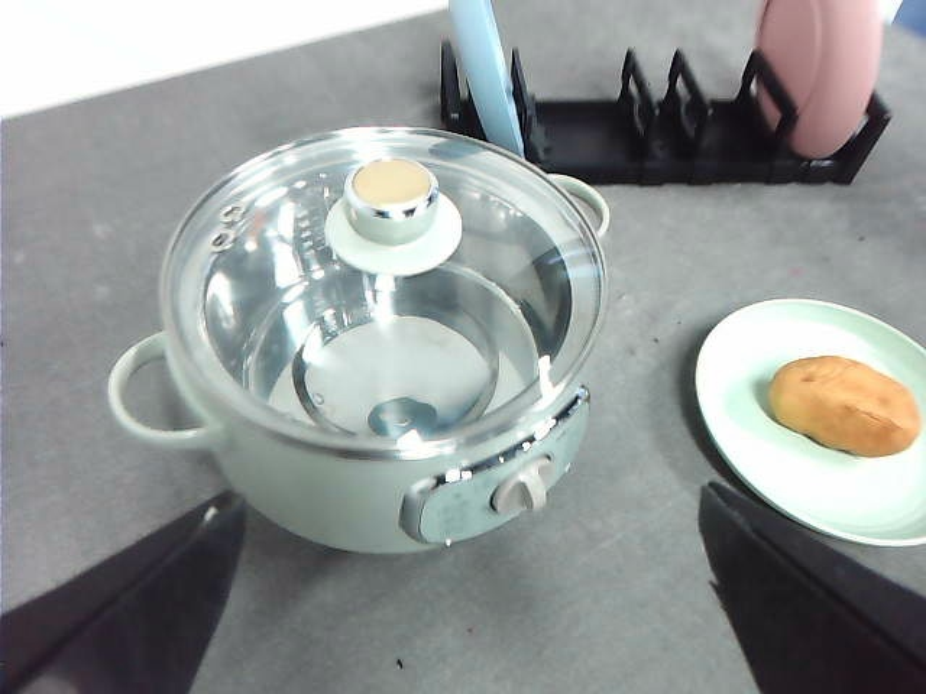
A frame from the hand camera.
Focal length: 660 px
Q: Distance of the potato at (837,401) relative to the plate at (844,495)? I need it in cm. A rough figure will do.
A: 7 centimeters.
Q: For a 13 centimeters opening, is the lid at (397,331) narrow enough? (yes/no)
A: No.
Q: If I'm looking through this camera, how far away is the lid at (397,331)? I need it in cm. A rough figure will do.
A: 47 centimeters.
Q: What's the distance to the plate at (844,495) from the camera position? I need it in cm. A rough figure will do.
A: 46 centimeters.
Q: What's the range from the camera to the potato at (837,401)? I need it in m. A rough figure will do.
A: 0.44 meters.
